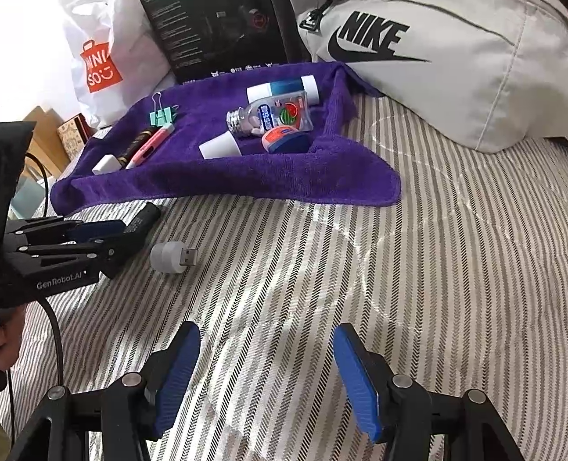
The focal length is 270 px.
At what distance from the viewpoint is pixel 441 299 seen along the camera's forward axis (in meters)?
0.137

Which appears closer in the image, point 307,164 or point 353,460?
point 353,460

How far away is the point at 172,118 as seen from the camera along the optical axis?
33.9 cm

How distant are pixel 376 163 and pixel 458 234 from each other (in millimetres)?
76

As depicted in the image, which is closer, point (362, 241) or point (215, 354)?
point (215, 354)

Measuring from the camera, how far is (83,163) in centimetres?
29.0

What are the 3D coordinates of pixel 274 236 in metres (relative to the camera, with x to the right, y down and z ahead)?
(-0.007, 0.004, 0.190)

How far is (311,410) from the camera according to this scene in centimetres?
11.6

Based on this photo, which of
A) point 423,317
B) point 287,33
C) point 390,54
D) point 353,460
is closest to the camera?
point 353,460

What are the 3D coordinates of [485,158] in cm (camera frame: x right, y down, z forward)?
(19.3, -7.4, 20.0)

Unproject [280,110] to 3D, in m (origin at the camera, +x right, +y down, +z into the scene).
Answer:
(-0.002, -0.113, 0.237)

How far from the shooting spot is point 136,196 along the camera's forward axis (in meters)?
0.249

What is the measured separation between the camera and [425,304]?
0.451 ft

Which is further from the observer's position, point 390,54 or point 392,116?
point 392,116

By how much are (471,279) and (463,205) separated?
63mm

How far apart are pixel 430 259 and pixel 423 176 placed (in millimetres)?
78

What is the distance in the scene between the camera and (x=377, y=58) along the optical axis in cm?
22.8

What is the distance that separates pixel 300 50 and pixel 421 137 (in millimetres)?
261

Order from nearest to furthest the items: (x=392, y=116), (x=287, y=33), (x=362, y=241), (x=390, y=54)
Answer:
(x=362, y=241), (x=390, y=54), (x=392, y=116), (x=287, y=33)

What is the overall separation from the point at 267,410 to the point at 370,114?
28.3cm

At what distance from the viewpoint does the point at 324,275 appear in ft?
0.537

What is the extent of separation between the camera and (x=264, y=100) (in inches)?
9.41

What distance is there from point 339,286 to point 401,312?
0.041 metres
